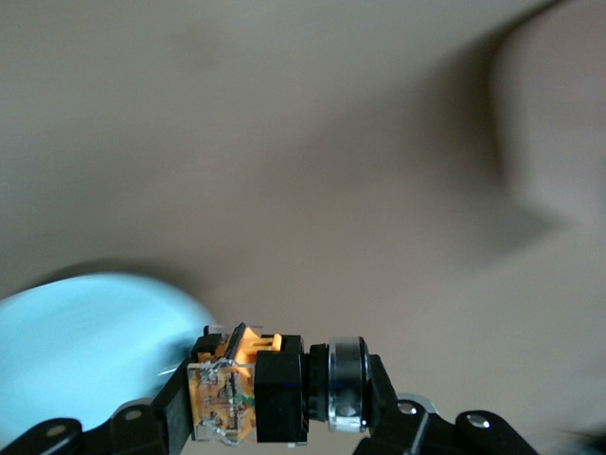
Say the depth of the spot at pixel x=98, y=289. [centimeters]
Around 29.2 cm.
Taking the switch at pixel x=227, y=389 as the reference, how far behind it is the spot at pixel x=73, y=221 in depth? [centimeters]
My estimate is 14.1 cm.
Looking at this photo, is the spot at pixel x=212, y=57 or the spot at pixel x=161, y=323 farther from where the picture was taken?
The spot at pixel x=161, y=323 is farther.
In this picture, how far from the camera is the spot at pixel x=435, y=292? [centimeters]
Roughly 42.9 cm.
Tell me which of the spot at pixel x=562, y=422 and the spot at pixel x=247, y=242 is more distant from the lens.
The spot at pixel x=562, y=422, I'd say.
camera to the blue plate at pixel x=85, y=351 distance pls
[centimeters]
30.9 cm from the camera.
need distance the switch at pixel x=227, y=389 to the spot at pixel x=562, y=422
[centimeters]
Around 81.6 cm.
